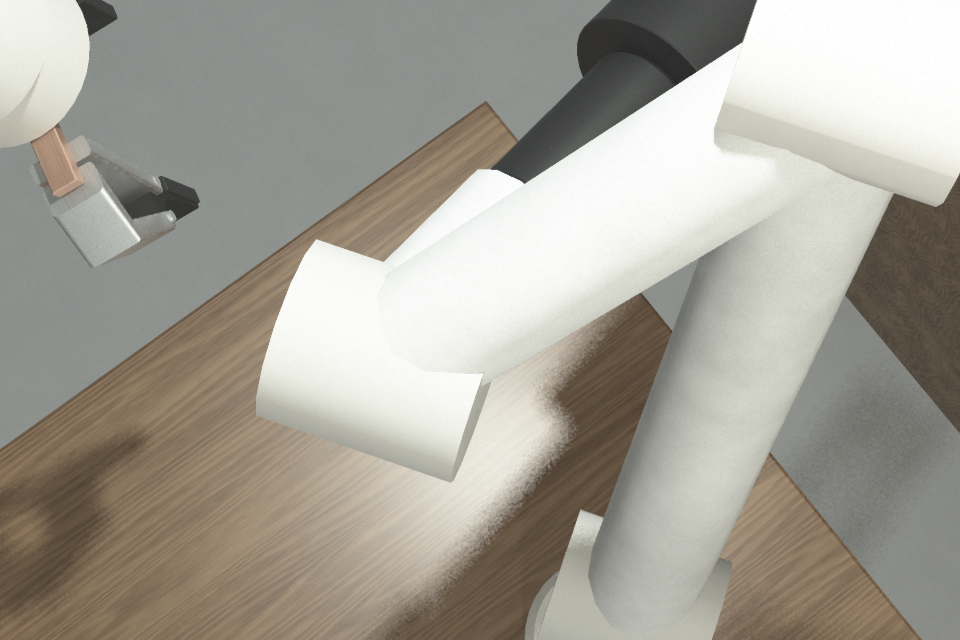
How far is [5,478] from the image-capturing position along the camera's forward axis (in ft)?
3.52

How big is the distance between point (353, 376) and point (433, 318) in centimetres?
3.3

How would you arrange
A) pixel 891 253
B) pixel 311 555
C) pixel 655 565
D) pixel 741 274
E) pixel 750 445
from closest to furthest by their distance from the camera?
1. pixel 741 274
2. pixel 750 445
3. pixel 655 565
4. pixel 311 555
5. pixel 891 253

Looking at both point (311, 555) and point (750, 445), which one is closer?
point (750, 445)

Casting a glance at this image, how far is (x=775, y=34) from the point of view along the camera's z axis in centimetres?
57.8

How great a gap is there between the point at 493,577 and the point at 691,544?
0.27 meters

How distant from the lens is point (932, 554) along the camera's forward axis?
1845 mm

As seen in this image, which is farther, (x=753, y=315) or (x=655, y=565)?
(x=655, y=565)

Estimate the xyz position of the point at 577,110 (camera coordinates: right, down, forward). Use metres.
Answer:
(0.033, -0.071, 0.732)

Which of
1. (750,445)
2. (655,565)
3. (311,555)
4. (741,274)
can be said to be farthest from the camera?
(311,555)

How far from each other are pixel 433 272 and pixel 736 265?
0.09m

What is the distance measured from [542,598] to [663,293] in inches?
35.25

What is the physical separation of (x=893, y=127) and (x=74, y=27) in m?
0.31

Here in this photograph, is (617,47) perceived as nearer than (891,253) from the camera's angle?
Yes

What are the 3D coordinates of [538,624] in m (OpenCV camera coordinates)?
(0.028, 0.144, 1.023)

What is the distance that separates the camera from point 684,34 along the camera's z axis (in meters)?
0.73

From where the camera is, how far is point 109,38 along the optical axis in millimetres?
1951

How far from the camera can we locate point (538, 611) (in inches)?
40.34

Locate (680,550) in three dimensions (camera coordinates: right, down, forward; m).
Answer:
(0.075, 0.086, 0.806)

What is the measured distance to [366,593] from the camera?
1.06 m

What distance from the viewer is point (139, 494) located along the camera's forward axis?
42.18 inches

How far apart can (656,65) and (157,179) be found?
0.19m

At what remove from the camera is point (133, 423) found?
1.08 metres
